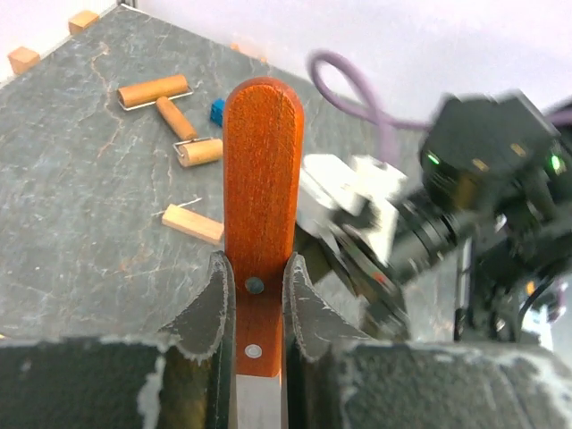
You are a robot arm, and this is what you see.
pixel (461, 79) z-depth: 683 mm
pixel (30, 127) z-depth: 503 mm
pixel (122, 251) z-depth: 440 mm
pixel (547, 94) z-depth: 661 mm
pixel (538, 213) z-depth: 277 mm
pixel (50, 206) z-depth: 447 mm
